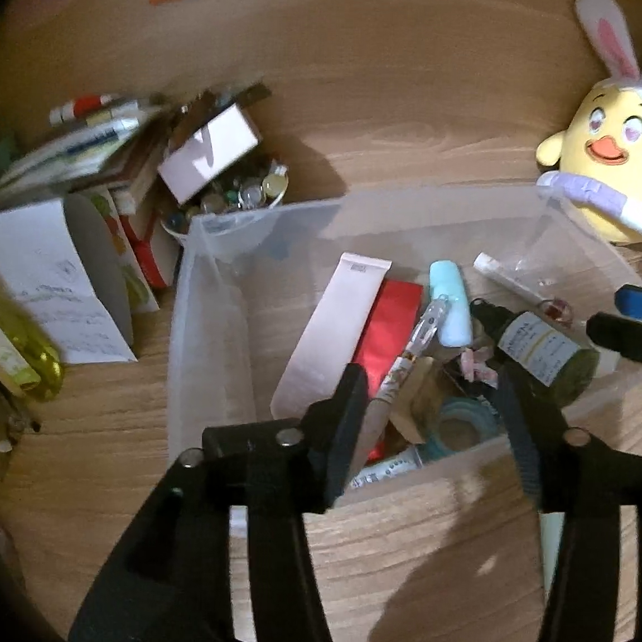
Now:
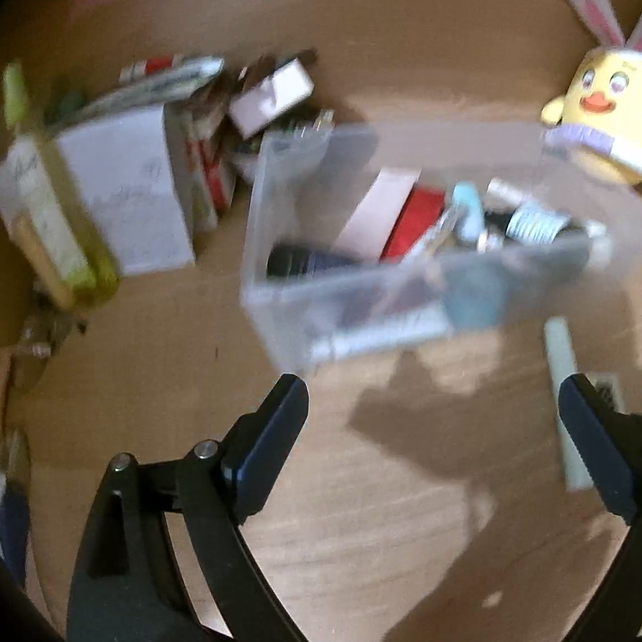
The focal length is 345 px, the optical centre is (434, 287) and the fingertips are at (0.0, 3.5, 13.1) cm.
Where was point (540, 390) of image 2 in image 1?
[527, 535]
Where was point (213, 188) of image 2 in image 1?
[147, 269]
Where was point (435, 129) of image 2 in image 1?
[412, 198]
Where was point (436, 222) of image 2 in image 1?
[411, 336]
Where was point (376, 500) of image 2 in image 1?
out of view
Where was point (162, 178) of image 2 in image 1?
[79, 280]
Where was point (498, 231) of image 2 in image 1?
[487, 338]
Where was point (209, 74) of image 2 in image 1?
[128, 133]
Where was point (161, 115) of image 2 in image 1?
[61, 208]
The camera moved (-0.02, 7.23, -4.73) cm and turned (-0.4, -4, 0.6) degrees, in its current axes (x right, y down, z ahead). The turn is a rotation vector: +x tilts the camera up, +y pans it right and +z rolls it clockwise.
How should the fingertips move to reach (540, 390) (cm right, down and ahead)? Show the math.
Match in image 1: (527, 535)
Lens distortion: too large to triangulate
Depth by eye ≈ 19.3 cm
Right of the camera ≈ 6.3 cm
Down from the camera ≈ 6.2 cm
Offset = (right, down, depth) − fingertips = (6.3, 6.2, 19.3) − (0.0, 3.5, 13.1) = (6.3, 2.7, 6.2) cm
Between the fingers? no
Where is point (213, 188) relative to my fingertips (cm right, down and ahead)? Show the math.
Match in image 1: (147, 269)
Lens distortion: too large to triangulate
Depth by eye ≈ 24.3 cm
Right of the camera ≈ -19.1 cm
Down from the camera ≈ -8.6 cm
Offset = (right, down, depth) − fingertips = (-19.1, -8.6, 24.3) − (0.0, 3.5, 13.1) = (-19.1, -12.1, 11.2) cm
Between the fingers? no
